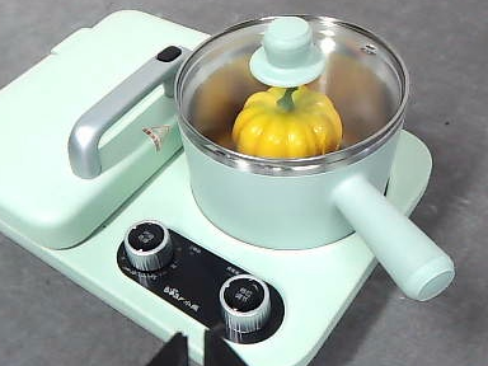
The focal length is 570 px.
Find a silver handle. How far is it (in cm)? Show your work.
Pixel: (109, 121)
Edge pixels: (70, 165), (182, 47)
Span in the image = √((182 - 70)² + (165 - 47)²) = 163 px
Actual span ≈ 13.3 cm
Depth = focal length × actual span / span in the image = 570 × 13.3 / 163 = 46.5 cm
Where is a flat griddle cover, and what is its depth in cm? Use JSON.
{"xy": [50, 140], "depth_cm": 46.5}
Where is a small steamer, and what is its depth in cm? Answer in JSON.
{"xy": [310, 197], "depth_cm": 36.8}
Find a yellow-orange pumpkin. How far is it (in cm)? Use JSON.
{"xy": [287, 125], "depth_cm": 42.2}
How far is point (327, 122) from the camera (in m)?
0.424
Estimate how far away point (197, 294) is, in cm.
39.3
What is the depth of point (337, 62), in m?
0.425
